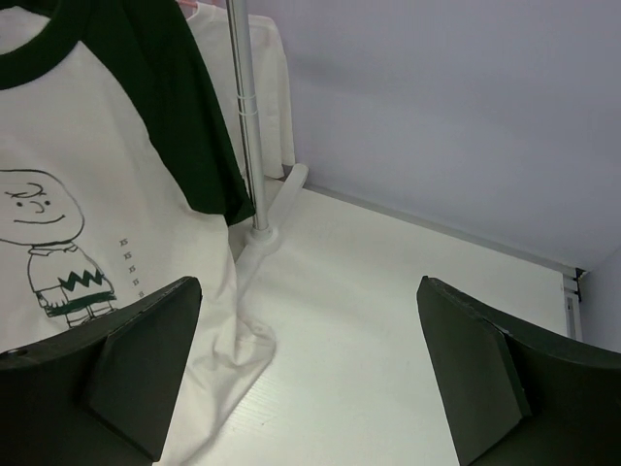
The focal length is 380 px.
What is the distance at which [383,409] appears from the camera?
499mm

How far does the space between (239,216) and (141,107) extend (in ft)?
0.662

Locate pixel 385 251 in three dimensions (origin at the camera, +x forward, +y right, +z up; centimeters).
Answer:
(66.2, 13.6, -3.5)

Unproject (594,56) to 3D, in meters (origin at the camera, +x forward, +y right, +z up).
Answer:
(0.452, 0.344, 0.209)

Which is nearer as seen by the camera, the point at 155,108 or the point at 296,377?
the point at 155,108

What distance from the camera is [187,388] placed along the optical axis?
473 mm

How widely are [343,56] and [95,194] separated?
39.1 centimetres

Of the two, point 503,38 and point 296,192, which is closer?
point 503,38

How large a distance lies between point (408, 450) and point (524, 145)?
45.4 centimetres

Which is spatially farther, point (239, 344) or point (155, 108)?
point (239, 344)

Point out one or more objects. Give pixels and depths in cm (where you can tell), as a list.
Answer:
- t-shirt [78,194]
- all-white shirt [267,87]: 58.9 cm

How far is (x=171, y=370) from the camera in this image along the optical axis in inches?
4.72

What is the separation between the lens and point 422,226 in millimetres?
708

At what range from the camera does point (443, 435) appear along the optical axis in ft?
1.590

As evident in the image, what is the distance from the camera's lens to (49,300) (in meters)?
0.450

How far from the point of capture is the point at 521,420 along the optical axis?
0.246 ft

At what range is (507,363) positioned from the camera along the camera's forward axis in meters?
0.080

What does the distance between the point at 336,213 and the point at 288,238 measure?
10.8 cm
